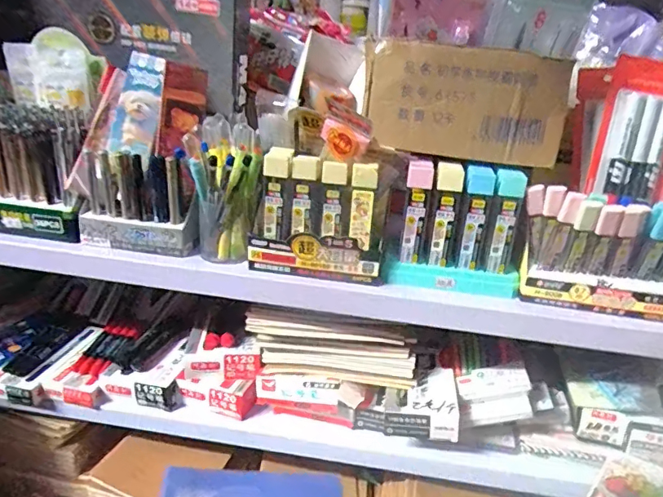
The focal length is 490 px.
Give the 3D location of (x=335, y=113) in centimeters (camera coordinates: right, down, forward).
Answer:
(0.4, -12.3, 45.0)

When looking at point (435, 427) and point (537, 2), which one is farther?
point (435, 427)

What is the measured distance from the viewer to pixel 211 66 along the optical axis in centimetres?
57.5

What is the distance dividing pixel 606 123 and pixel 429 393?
0.35 meters

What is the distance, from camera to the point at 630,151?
0.49m

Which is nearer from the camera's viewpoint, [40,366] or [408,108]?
[408,108]

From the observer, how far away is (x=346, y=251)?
1.630ft

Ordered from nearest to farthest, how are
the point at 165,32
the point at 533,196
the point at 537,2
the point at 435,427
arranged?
the point at 537,2, the point at 533,196, the point at 435,427, the point at 165,32

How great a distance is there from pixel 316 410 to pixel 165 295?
309 mm

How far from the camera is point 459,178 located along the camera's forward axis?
18.98 inches

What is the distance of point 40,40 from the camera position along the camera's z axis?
1.735 ft

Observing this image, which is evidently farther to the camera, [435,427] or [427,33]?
[435,427]

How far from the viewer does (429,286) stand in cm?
51.1

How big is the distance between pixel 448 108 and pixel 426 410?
0.32 m

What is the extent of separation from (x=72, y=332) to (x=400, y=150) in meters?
0.53

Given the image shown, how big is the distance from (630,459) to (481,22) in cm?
47.2

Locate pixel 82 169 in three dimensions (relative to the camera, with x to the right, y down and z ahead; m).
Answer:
(-0.261, -0.083, 0.523)

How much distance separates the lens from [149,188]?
0.53m

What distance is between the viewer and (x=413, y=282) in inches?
20.20

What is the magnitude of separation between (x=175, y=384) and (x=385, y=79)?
0.43 metres

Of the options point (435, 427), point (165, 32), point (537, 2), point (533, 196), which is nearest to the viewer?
point (537, 2)

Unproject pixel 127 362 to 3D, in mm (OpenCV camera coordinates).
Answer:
(-263, 148, 634)

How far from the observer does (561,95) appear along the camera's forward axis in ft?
1.49
